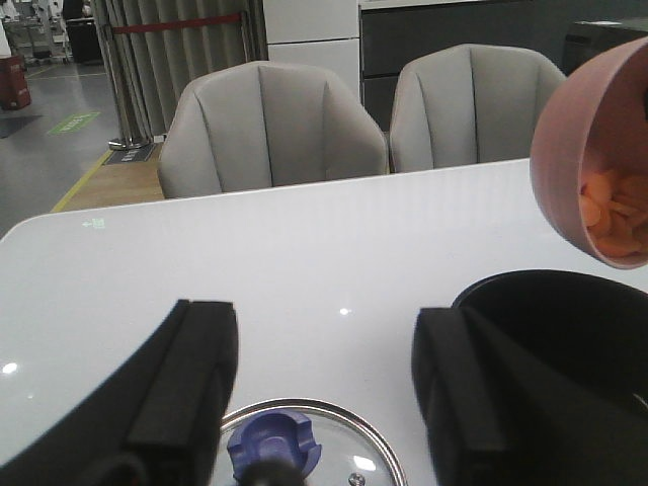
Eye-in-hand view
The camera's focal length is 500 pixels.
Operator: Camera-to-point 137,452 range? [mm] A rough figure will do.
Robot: 68 millimeters
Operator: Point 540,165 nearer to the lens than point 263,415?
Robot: yes
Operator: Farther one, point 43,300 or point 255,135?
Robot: point 255,135
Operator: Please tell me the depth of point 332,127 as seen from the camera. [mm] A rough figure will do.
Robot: 1095 millimeters
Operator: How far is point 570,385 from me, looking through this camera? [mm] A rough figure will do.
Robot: 80 millimeters
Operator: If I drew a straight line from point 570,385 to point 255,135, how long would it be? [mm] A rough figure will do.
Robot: 1082 millimeters
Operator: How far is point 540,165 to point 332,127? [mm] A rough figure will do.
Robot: 836 millimeters
